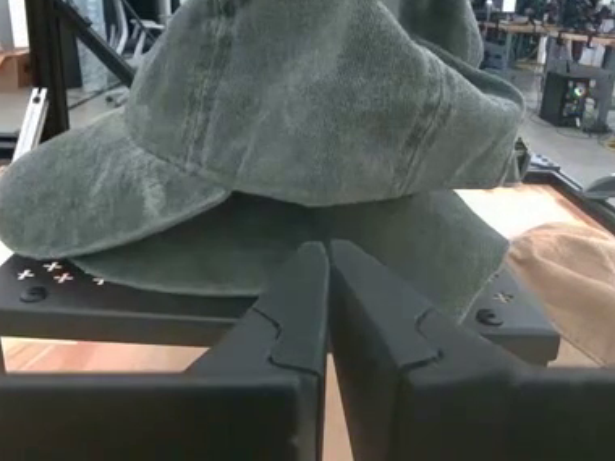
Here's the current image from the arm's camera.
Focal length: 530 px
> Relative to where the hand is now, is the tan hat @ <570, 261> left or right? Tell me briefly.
Right, I think.
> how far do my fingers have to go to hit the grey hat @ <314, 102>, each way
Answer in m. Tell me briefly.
Travel 0.001 metres left, 0.021 metres up and 0.057 metres forward.
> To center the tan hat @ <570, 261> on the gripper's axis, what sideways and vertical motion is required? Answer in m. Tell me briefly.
Shift 0.209 metres right and 0.146 metres down.
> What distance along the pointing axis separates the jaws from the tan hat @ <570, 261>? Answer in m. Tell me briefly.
0.252 metres in the pointing direction.
